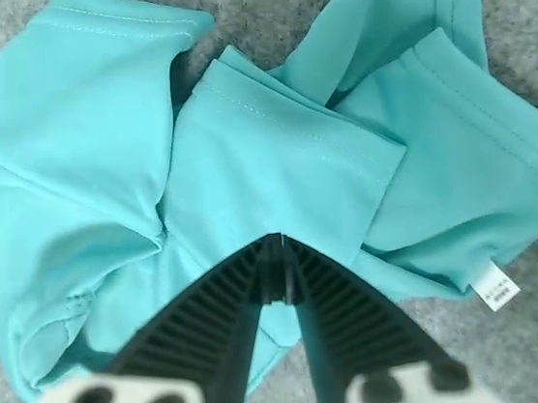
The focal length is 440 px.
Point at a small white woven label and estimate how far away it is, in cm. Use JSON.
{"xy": [495, 287], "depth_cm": 17.2}
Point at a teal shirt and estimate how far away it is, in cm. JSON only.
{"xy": [379, 149], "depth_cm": 16.4}
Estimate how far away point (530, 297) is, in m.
0.189
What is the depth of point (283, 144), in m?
0.165
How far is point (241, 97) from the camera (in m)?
0.161
